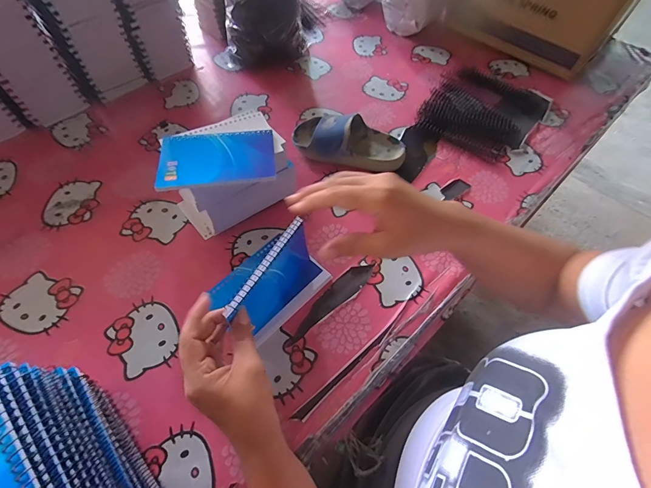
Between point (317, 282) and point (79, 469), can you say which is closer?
point (79, 469)

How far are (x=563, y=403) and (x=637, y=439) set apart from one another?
0.039m

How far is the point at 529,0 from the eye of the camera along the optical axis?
64.9 cm

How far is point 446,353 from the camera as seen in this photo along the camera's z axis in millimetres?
1239

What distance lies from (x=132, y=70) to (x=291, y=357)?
582mm

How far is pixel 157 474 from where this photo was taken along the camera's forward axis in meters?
0.323

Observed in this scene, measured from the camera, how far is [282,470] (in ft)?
0.947

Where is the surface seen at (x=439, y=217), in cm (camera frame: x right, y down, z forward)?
(9.8, -2.3, 29.5)

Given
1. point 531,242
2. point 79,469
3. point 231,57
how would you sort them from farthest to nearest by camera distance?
point 231,57, point 531,242, point 79,469

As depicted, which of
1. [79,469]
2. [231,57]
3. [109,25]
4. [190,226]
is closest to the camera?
[79,469]

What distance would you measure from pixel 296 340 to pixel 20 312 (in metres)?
0.329

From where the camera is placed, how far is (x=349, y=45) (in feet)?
2.441

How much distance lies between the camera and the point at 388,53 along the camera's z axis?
2.406 ft

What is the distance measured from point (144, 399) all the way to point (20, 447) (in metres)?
0.165

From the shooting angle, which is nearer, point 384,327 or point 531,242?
point 531,242

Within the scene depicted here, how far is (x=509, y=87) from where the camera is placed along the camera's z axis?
64.3 cm

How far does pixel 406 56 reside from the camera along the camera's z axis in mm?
727

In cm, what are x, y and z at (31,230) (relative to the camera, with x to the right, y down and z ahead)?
(-40.0, -1.9, 46.7)

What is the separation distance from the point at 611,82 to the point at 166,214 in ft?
2.886

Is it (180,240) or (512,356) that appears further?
(180,240)

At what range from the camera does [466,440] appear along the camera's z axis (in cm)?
22.9

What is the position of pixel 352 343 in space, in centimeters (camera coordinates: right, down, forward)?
(3.1, 11.5, 39.8)

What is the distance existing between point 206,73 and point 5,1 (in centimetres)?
29.1
